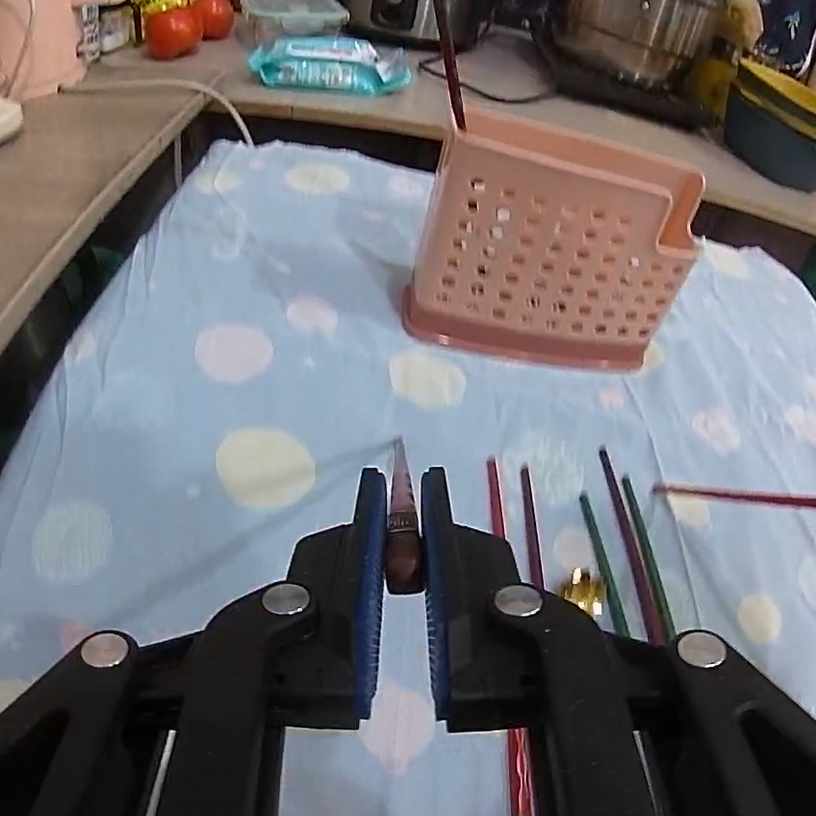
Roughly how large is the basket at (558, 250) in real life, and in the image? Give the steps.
Actual size ≈ 15.7 cm
Edge pixels: (530, 359), (586, 137)
Size in the image = sqrt((586 - 530)^2 + (359 - 137)^2) = 229 px
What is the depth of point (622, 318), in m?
0.390
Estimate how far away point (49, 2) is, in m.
0.472
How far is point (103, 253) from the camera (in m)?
0.420
